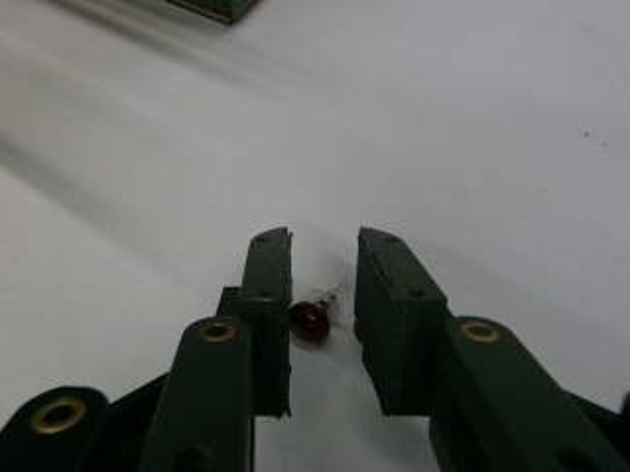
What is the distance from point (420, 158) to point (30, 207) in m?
0.125

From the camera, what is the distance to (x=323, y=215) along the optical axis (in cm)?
12.8

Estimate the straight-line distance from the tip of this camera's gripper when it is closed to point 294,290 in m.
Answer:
0.012

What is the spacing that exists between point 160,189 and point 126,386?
2.36 inches

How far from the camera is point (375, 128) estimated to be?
14.3 centimetres

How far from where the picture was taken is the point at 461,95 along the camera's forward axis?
0.148 metres

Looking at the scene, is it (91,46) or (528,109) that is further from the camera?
(91,46)

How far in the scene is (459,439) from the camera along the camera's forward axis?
0.215 feet

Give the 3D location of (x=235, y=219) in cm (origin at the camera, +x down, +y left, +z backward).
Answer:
(-0.5, 2.4, -12.8)

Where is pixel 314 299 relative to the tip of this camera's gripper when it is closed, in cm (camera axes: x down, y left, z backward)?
(1.1, 0.2, -0.3)

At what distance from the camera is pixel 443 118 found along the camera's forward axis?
0.144m

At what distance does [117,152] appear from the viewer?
0.141m

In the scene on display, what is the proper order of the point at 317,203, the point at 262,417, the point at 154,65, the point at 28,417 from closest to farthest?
the point at 28,417, the point at 262,417, the point at 317,203, the point at 154,65

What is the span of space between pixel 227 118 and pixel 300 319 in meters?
0.078

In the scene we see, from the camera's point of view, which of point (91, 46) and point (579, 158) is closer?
point (579, 158)

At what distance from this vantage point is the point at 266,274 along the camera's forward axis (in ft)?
0.256

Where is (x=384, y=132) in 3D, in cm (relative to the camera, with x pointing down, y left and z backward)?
(-3.4, -2.3, -14.2)

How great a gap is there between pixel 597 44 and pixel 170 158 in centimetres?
15.5

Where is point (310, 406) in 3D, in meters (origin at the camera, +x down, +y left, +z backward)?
(0.041, 0.001, -0.104)

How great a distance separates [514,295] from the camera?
0.380 ft

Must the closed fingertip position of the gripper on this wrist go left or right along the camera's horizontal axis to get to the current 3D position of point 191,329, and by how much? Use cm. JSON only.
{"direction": "left", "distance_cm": 2.1}

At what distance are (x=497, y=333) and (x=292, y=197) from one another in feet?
0.252

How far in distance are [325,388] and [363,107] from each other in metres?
0.092

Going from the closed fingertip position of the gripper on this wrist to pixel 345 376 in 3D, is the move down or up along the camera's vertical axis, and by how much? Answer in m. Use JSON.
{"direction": "down", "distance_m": 0.029}

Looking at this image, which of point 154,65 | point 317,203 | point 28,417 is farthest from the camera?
point 154,65

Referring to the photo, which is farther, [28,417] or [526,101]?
[526,101]

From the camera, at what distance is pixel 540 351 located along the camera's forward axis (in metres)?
0.109
